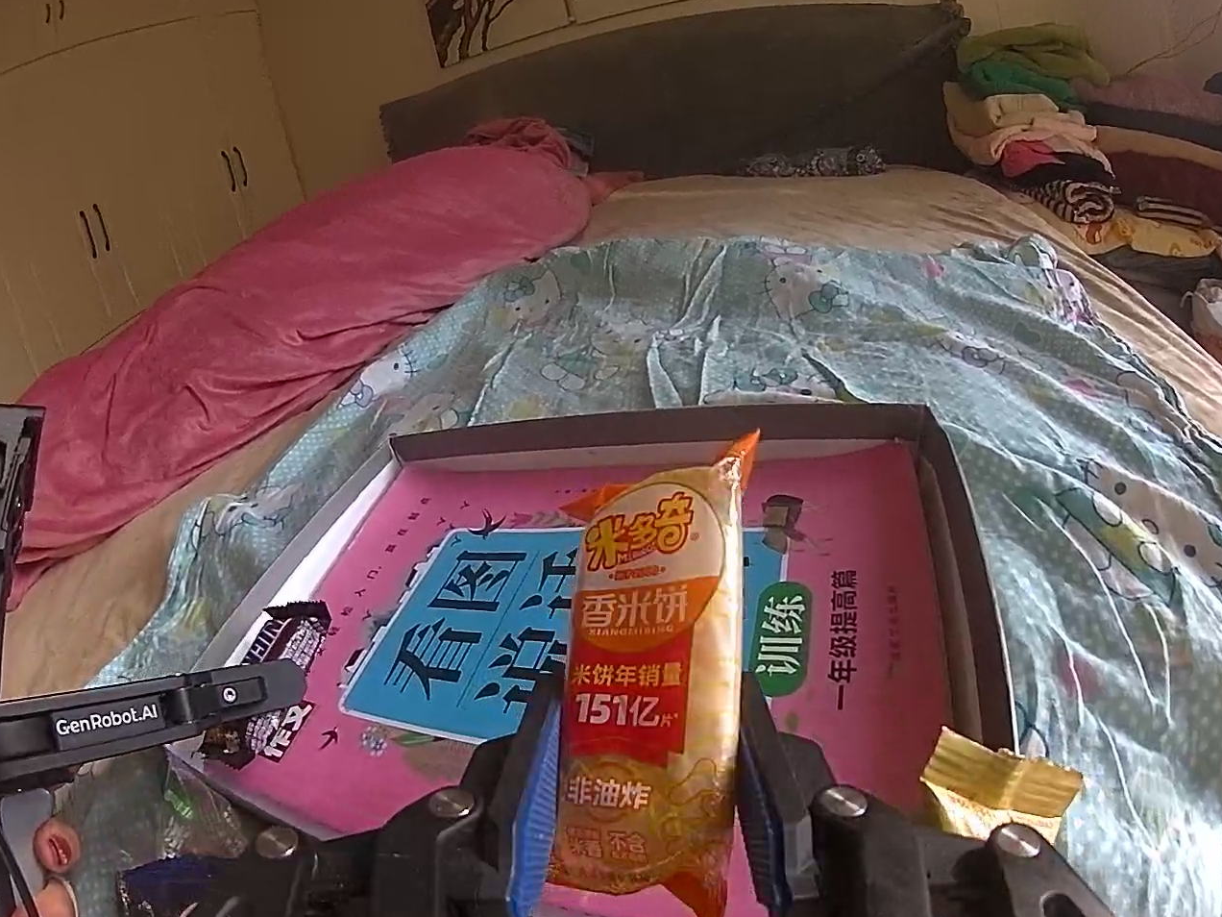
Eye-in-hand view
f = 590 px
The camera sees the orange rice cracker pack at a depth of 10.3 cm.
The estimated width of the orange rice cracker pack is 3.2 cm.
